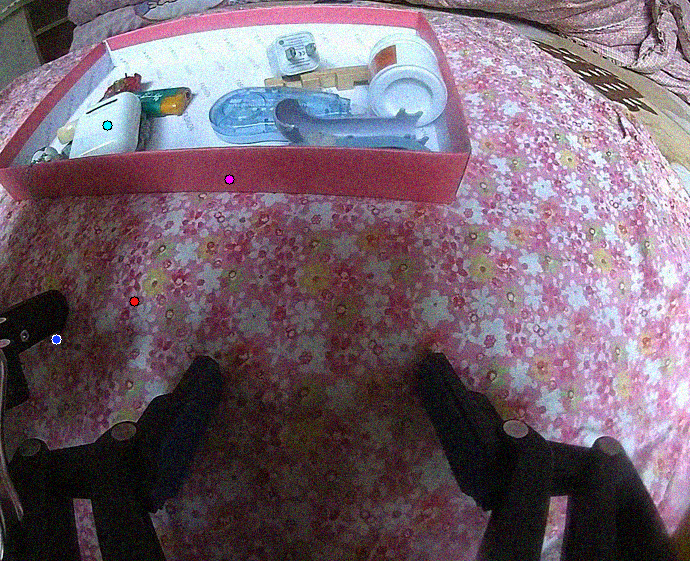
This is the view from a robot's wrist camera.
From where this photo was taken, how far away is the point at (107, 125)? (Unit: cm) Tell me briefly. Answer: The point at (107, 125) sits 14.1 cm from the camera.
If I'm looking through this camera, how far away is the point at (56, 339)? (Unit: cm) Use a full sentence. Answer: From the look of it, the point at (56, 339) is 11.8 cm from the camera.
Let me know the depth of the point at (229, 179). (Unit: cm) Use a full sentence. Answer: The picture puts the point at (229, 179) at a depth of 14.5 cm.
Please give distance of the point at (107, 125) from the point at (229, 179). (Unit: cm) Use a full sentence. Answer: The distance of the point at (107, 125) from the point at (229, 179) is about 8.2 cm.
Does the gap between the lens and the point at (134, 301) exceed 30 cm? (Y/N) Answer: N
